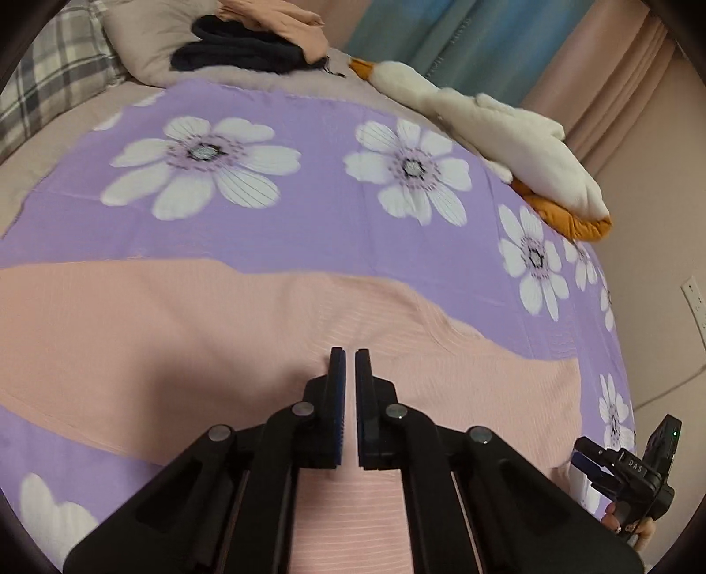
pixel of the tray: No tray in view.
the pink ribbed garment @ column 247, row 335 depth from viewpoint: 171 mm.
